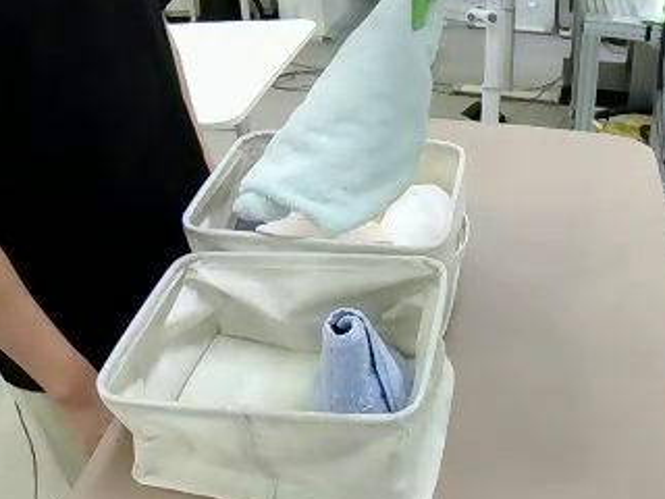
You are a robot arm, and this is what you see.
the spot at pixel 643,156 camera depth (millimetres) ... 1121
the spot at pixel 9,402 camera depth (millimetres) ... 2046
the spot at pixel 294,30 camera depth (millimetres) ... 1722
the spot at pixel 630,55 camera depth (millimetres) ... 2714
